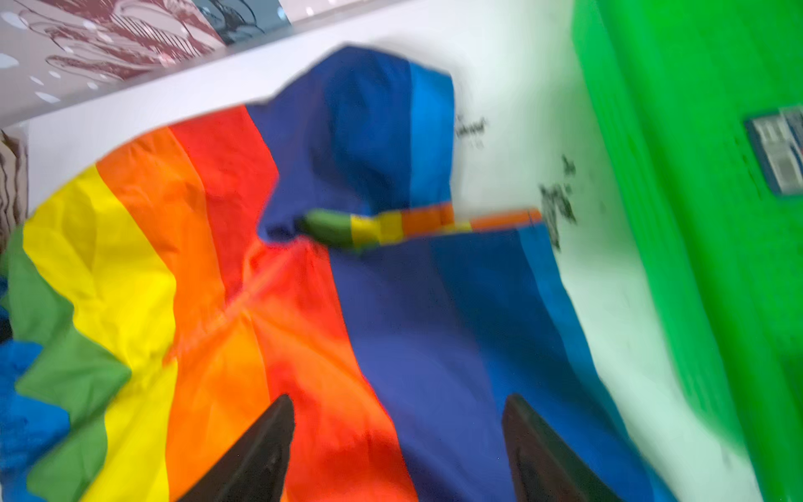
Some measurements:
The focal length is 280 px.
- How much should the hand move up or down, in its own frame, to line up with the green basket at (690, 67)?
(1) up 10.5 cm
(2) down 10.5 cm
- 1
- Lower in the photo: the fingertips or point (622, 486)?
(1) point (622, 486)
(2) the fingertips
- 1
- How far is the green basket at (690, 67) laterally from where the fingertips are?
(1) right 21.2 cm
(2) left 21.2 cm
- 1
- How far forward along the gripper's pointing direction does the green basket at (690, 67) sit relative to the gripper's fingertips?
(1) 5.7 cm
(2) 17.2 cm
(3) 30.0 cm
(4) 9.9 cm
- 2
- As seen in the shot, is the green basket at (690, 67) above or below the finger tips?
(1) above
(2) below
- 1
